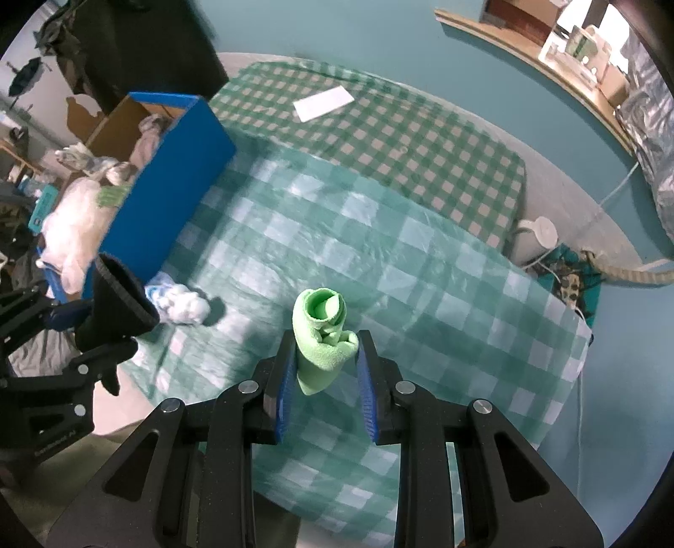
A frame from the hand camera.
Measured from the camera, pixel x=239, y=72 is 0.813 m away.
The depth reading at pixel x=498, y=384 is 0.223 m.
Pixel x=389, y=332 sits 0.253 m from the camera.
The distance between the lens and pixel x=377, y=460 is 0.222 m.
